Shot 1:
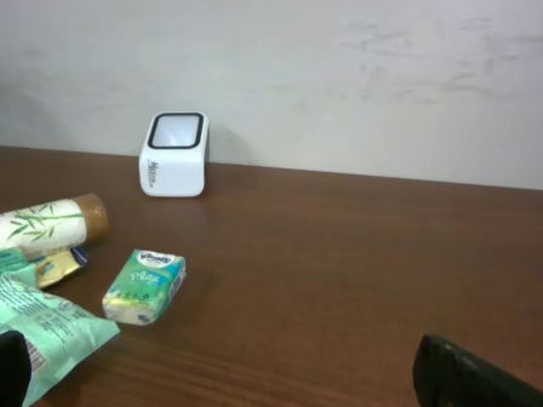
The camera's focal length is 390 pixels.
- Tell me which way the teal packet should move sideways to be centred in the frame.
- right
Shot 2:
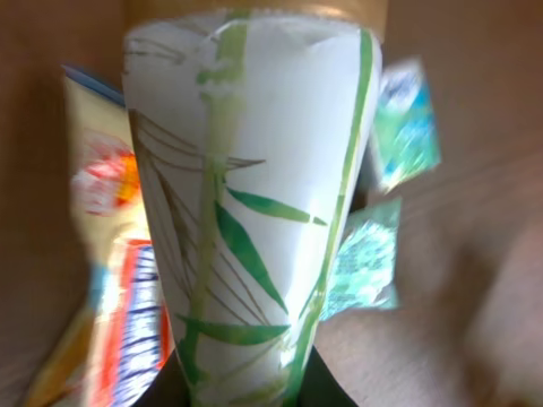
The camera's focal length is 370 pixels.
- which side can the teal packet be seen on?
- right
